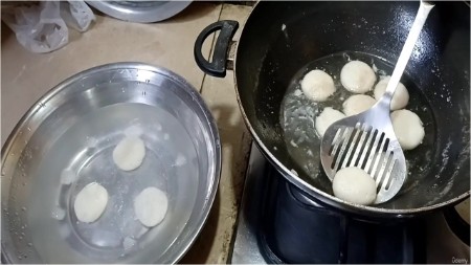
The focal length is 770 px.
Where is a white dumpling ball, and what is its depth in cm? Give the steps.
Pixel: (354, 185)
Edges: (334, 176), (375, 196)
Apparent span = sqrt((375 - 334)^2 + (196 - 176)^2) = 46 px
Real span ≈ 5.0 cm
Depth = focal length * real span / apparent span = 770 * 5.0 / 46 = 83.7 cm
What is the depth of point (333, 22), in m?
0.971
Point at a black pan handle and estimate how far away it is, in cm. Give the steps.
Pixel: (218, 49)
Edges: (207, 73), (225, 20)
Apparent span = sqrt((225 - 207)^2 + (73 - 20)^2) = 56 px
Real span ≈ 6.0 cm
Depth = focal length * real span / apparent span = 770 * 6.0 / 56 = 82.5 cm
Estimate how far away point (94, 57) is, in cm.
106.0
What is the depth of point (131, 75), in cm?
95.6
